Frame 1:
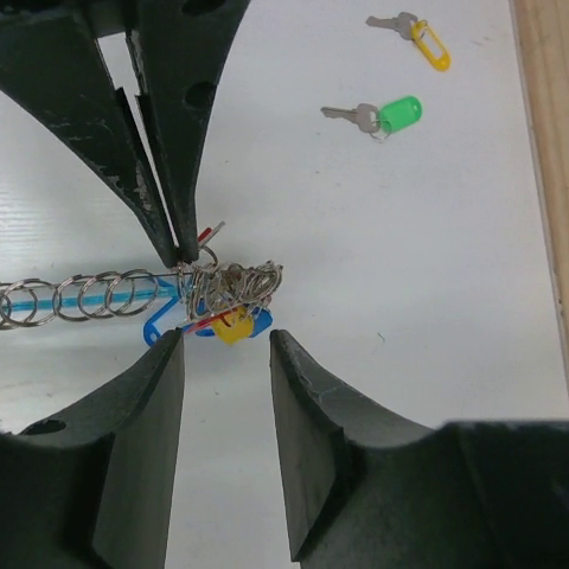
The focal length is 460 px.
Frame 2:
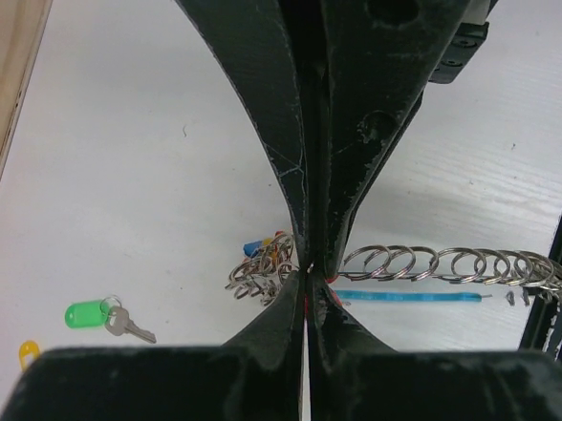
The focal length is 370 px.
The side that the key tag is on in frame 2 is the left.
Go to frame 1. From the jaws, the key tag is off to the right as seen in the photo.
